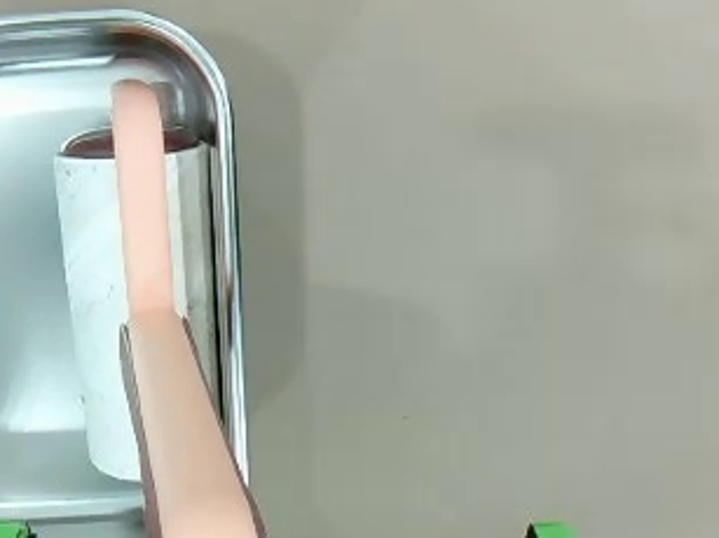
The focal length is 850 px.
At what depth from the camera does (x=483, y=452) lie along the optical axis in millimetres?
326

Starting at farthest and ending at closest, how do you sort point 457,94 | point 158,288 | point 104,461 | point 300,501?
1. point 300,501
2. point 457,94
3. point 104,461
4. point 158,288

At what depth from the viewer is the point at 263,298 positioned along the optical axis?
0.955 ft

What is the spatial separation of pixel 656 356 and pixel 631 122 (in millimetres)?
96

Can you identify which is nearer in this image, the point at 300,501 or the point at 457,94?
the point at 457,94

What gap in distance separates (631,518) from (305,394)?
162mm

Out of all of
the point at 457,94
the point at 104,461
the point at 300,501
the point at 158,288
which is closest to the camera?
the point at 158,288

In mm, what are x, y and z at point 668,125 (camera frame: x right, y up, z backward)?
(117, 55, -305)

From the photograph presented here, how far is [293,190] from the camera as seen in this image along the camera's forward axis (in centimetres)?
28.3

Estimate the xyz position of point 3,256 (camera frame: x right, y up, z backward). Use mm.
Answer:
(-118, 6, -267)

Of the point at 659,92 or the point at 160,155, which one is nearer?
the point at 160,155

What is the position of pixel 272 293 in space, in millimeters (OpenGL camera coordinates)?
(-30, -8, -291)

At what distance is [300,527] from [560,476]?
10.9 centimetres

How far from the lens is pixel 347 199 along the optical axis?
0.288 metres

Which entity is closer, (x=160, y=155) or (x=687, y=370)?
(x=160, y=155)

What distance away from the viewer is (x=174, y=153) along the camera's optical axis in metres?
0.226

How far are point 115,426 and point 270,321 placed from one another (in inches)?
2.81

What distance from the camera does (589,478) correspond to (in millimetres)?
340

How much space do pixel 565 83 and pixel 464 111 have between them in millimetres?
39

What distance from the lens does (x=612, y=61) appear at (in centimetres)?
29.4

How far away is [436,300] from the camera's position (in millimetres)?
305

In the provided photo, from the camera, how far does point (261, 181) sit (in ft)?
0.919

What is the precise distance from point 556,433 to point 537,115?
0.126 metres
